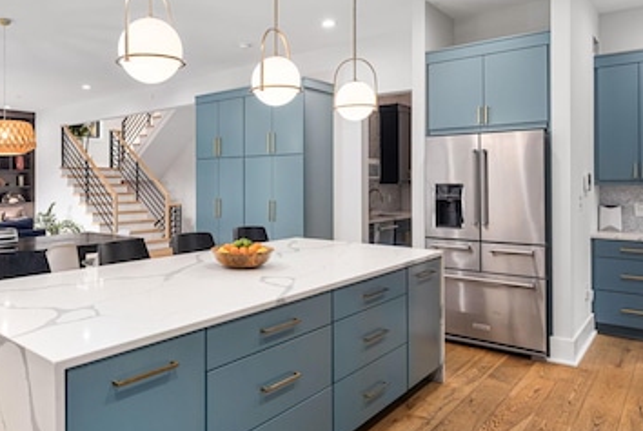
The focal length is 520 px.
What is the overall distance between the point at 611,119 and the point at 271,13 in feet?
9.85

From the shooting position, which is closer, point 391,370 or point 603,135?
point 391,370

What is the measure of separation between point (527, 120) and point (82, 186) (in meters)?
7.93

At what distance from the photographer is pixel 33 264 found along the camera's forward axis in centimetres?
247

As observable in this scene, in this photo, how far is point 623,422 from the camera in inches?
122

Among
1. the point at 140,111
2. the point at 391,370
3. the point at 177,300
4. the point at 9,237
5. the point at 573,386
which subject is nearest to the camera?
the point at 177,300

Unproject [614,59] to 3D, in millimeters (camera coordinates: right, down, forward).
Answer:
(2374, -1316, 4692)

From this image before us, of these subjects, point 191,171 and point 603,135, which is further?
point 191,171

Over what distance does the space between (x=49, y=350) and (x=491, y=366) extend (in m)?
3.29

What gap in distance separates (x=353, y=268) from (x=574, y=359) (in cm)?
219

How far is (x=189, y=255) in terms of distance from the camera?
301 centimetres

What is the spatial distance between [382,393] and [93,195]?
26.1 ft

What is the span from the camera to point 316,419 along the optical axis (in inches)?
88.8

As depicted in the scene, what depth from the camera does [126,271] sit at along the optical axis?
242cm

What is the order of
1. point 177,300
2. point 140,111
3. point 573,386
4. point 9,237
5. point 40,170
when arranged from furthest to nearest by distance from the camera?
point 40,170
point 140,111
point 9,237
point 573,386
point 177,300

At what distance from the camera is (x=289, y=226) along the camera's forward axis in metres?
5.19

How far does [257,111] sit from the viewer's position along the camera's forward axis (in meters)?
5.37

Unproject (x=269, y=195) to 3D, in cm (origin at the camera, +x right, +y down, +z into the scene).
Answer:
(-57, -22, 532)

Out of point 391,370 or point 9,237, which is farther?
point 9,237

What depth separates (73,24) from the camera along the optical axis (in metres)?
4.46

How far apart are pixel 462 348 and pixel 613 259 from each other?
1452mm

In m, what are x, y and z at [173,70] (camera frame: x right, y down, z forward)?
(-0.61, -0.60, 2.01)

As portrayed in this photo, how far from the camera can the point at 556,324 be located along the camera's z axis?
4069 mm
